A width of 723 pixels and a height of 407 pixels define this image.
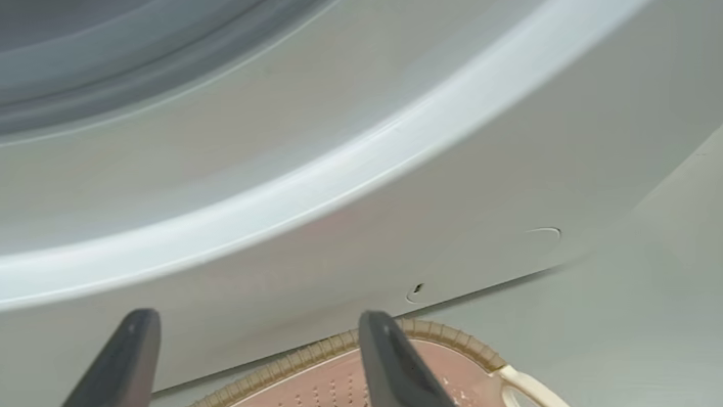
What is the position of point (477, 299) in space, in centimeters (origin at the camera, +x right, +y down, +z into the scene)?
(9.0, 7.7, 41.3)

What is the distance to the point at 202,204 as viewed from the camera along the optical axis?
0.186 metres

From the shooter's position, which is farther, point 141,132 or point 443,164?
point 443,164

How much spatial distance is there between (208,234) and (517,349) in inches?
11.34

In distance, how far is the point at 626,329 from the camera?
41.3 cm

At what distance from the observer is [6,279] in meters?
0.165

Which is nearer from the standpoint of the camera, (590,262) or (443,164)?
(443,164)

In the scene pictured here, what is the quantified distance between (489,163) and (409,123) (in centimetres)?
4.3

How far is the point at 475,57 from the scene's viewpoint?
0.589ft

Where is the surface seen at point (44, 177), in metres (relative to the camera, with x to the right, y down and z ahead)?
(-0.102, -0.009, 0.148)

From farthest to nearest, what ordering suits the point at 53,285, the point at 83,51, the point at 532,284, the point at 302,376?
the point at 532,284 > the point at 302,376 > the point at 53,285 > the point at 83,51

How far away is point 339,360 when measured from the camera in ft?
0.856

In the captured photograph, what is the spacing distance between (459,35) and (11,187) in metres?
0.152

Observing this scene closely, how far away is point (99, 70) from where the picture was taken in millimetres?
126

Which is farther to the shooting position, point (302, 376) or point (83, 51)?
point (302, 376)

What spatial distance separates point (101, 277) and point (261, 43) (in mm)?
108

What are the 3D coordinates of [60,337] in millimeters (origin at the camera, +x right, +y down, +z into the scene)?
(-134, 61, 202)

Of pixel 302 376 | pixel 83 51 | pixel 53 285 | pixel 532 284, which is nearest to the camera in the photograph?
pixel 83 51

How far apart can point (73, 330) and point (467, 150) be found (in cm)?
18.1

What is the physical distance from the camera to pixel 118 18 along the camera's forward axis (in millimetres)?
117

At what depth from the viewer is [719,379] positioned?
15.73 inches

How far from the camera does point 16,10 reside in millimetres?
119

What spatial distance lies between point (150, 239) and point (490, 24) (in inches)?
5.52
